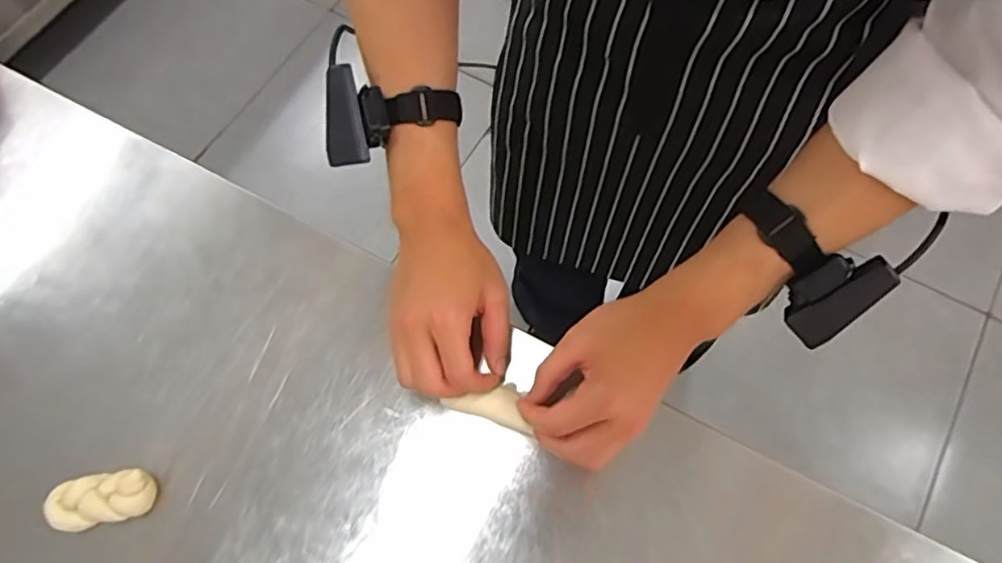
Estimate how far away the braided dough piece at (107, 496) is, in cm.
45.5
